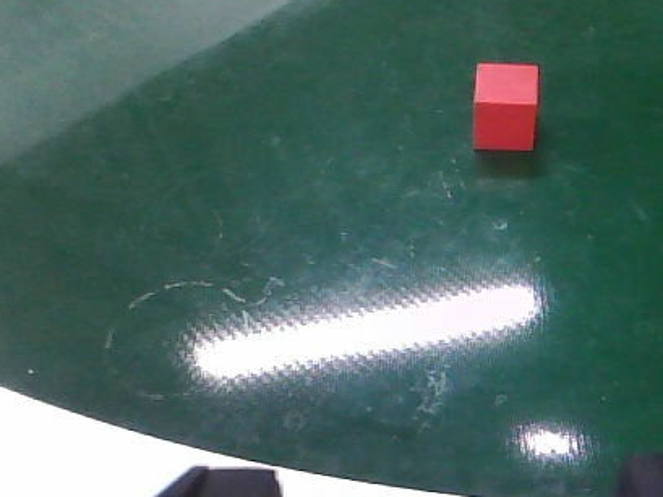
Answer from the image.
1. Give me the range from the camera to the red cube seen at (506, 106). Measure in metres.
0.452
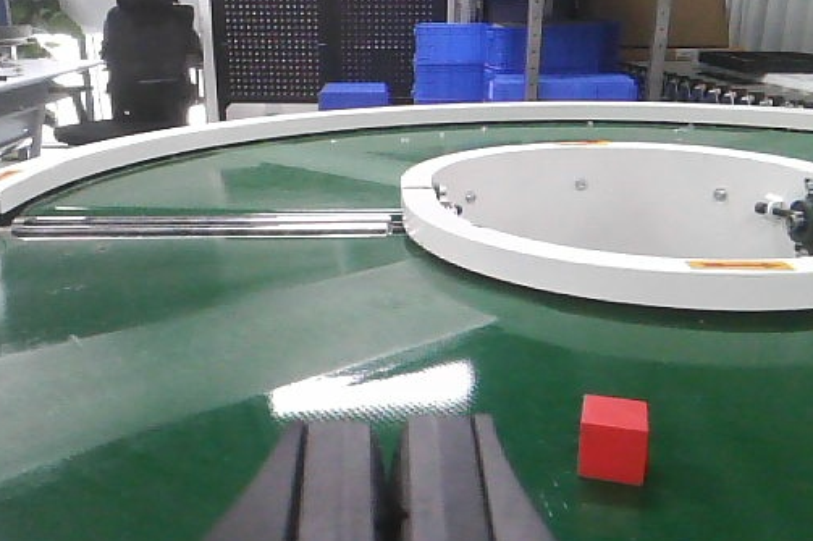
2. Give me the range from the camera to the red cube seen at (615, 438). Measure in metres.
0.445
